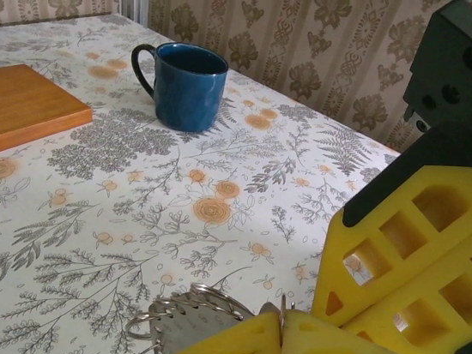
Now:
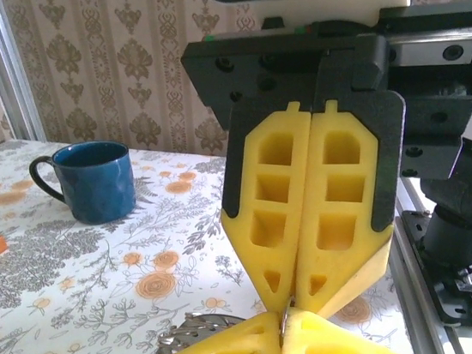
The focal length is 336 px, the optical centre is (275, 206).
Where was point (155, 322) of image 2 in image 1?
[202, 245]
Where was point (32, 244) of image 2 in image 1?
[113, 126]
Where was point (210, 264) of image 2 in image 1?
[267, 210]
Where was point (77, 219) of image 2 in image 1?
[157, 117]
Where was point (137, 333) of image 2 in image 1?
[184, 249]
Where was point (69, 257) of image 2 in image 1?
[142, 152]
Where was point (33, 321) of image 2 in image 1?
[99, 199]
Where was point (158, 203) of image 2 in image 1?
[234, 130]
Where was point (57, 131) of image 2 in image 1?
[160, 21]
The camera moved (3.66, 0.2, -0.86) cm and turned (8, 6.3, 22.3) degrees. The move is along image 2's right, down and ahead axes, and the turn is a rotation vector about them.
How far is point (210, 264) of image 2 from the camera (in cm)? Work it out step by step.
Match in image 1: (267, 210)
Lens distortion: small
Corrected for the turn = (267, 210) rotated by (-8, -6.3, -22.3) degrees = (242, 266)
Shift in x = 242 - 210 = 32 px
Pixels from centre = 242 - 275 = -33 px
Depth = (focal length * move right - pixels from centre * move ahead) / shift = (336 * 3.66 - (-33) * (-0.86)) / 32 = (1229.76 - 28.38) / 32 = 1201.38 / 32 = 37.5 cm
